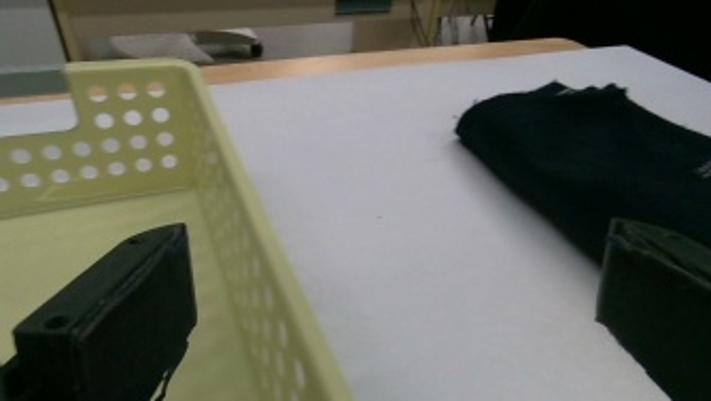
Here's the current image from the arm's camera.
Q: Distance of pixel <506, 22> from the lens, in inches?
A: 59.1 inches
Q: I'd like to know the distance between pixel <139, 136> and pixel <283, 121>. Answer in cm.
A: 13.5 centimeters
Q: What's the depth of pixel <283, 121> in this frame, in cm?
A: 38.6 centimeters
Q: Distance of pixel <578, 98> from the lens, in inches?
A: 13.3 inches
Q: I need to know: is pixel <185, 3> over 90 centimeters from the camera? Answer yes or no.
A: yes
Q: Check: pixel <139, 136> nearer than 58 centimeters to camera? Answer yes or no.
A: yes
